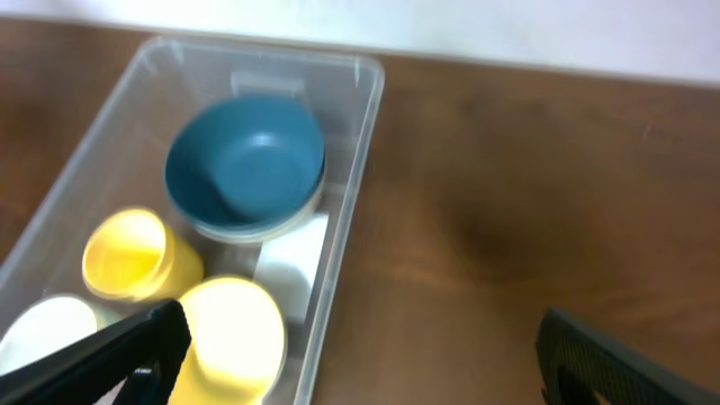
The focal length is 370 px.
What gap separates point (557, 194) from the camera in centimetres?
44.9

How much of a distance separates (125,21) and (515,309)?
29.89 inches

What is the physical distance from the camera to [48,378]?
5.7 cm

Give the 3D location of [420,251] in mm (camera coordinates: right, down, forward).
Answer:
(74, 59, 427)

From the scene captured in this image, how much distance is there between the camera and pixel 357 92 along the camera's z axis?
392 mm

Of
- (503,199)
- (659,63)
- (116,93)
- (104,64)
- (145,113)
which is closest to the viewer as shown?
(116,93)

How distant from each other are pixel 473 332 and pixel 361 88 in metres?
0.284

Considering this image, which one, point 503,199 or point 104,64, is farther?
point 104,64

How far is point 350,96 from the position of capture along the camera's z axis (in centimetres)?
39.7

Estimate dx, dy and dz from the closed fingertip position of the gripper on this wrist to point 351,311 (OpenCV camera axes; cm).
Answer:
(-0.5, 8.6, 30.7)

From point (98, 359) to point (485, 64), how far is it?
0.587 metres

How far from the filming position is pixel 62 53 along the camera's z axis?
61.3cm

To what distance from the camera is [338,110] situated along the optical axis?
1.383ft

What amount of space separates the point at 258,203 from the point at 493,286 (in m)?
0.286

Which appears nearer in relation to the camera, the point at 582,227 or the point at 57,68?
the point at 582,227

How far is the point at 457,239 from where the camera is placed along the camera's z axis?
43.1 cm

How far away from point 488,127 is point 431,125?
0.078 meters

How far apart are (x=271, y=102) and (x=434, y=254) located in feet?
0.839

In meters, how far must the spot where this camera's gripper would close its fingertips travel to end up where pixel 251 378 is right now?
0.302

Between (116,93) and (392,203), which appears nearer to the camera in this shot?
(116,93)

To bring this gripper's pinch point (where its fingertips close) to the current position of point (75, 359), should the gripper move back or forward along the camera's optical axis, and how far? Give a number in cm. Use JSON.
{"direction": "back", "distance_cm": 3.3}

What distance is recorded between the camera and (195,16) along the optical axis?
0.588m

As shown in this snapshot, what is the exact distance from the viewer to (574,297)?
394 millimetres

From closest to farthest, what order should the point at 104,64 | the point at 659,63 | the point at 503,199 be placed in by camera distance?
the point at 503,199
the point at 659,63
the point at 104,64

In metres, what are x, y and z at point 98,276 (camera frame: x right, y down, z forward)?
(-0.232, 0.068, 0.325)

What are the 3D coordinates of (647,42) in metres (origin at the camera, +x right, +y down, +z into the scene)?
(0.378, -0.207, 0.470)

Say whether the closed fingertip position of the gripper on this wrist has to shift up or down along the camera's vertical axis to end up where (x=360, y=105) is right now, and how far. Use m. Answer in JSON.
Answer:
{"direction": "up", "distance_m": 0.141}
